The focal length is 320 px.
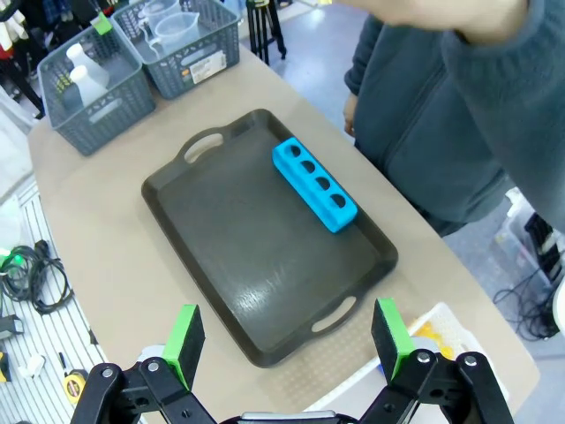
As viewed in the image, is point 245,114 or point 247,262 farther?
point 245,114

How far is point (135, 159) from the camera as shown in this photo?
598 millimetres

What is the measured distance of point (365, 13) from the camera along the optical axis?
2.104 meters

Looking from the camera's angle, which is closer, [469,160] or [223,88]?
[469,160]

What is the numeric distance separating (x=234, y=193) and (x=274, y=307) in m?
0.210

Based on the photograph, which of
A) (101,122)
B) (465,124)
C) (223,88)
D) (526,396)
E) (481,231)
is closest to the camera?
(465,124)

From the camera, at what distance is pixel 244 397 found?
440 mm

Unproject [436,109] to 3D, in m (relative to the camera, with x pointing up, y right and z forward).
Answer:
(0.155, 0.220, 0.406)

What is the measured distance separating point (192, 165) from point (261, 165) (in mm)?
133

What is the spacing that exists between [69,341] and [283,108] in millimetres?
717

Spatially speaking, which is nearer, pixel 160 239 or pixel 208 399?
pixel 208 399

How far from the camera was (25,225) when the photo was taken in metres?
0.689

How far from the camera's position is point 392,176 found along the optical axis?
582mm

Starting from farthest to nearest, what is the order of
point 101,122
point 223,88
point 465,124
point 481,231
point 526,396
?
point 481,231
point 223,88
point 101,122
point 526,396
point 465,124

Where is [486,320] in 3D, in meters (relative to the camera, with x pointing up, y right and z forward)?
(-0.181, 0.362, 0.468)

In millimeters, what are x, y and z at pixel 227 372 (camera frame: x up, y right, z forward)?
(-240, -87, 455)

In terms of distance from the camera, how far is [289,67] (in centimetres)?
185.6

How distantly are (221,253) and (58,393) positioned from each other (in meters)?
0.561

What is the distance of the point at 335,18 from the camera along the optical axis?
2.063 metres

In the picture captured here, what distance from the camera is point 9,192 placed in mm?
1534

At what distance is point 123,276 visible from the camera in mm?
513

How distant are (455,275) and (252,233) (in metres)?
0.362

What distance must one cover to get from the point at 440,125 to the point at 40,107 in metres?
2.418
